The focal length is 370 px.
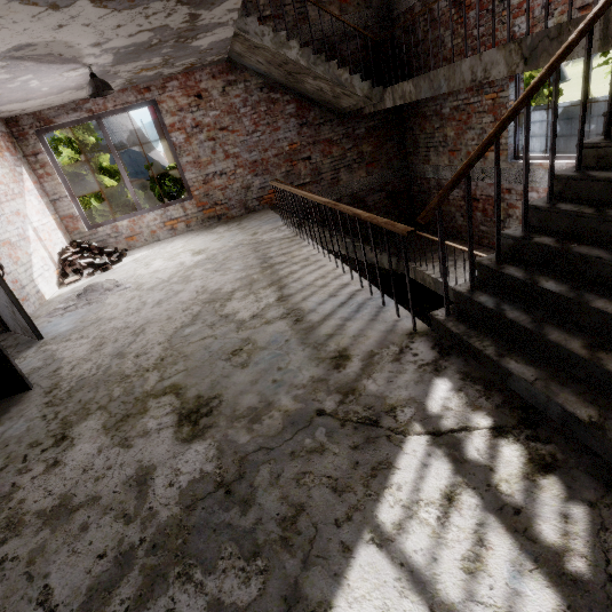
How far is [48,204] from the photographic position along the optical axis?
823 centimetres

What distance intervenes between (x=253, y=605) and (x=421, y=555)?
2.25 ft

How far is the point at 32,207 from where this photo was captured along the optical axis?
7.46 m

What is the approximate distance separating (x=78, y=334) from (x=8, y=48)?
11.3ft

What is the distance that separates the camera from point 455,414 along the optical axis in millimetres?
1982

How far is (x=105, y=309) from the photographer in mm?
5304

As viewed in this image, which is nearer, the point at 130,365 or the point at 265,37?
the point at 130,365

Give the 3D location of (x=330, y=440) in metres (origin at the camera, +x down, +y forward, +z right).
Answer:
(0.77, 2.04, 0.14)

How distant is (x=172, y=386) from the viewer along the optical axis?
9.78ft

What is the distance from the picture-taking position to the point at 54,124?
310 inches

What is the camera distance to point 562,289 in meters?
2.03

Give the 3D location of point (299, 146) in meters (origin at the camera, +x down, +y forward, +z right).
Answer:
(-3.94, 9.28, -0.17)

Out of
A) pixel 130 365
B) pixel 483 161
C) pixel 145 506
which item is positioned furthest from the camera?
pixel 483 161

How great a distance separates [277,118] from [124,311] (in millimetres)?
6268

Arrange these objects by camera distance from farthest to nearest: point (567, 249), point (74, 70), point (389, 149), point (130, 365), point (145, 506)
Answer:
point (389, 149), point (74, 70), point (130, 365), point (567, 249), point (145, 506)

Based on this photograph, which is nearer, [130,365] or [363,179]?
[130,365]

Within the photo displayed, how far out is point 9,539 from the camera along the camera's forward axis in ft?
6.49

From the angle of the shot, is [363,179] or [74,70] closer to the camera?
[74,70]

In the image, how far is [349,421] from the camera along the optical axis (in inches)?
84.0

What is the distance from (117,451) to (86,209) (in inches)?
1044

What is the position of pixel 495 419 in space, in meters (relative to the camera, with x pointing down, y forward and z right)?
(0.60, 1.89, 0.99)

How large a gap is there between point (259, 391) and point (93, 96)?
243 inches

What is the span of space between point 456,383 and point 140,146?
9422 centimetres
